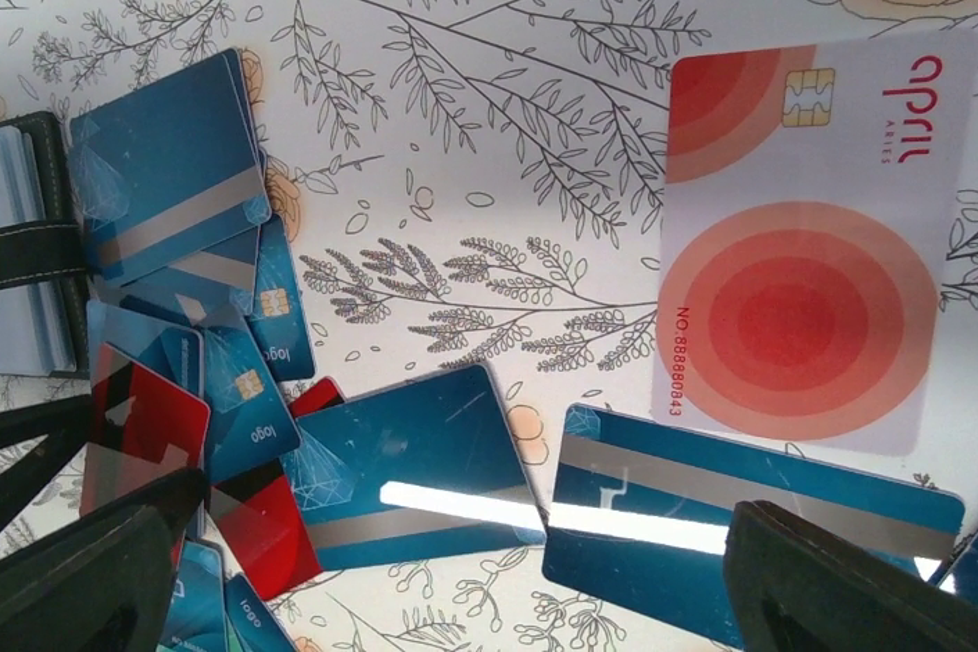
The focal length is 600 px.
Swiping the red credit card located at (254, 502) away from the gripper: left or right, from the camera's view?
Left
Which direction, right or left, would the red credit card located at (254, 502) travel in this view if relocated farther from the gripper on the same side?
Left
